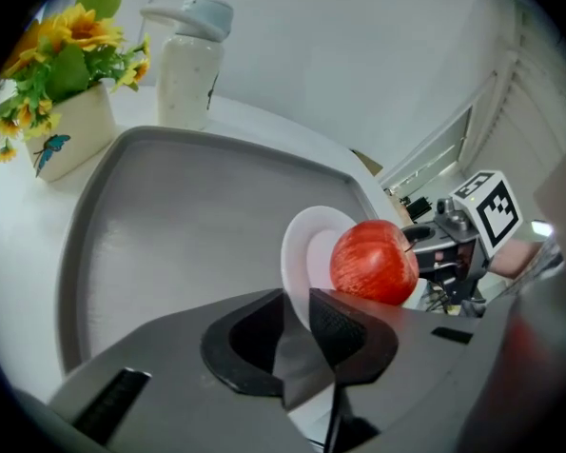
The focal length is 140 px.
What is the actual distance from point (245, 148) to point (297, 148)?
162 millimetres

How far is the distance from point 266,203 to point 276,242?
46 millimetres

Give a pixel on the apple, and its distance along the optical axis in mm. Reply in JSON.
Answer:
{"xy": [371, 264], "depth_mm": 94}

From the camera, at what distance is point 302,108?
1.568 feet

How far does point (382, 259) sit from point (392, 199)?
2115mm

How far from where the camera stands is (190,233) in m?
0.104

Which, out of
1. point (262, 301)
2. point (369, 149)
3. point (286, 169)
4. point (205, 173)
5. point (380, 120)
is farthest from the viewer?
point (369, 149)

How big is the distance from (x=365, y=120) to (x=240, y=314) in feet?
3.085

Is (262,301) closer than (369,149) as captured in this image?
Yes

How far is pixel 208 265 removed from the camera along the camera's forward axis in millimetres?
100

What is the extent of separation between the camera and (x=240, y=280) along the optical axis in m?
0.105

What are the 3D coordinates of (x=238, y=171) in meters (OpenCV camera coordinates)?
(-0.053, -0.064, 0.159)

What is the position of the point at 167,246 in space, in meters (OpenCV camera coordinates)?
(-0.085, 0.016, 0.091)

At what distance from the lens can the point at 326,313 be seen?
0.075 m

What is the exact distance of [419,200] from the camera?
9.177 ft

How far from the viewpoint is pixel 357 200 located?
0.262m

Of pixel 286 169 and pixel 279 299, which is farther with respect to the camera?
pixel 286 169

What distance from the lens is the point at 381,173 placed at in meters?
1.231
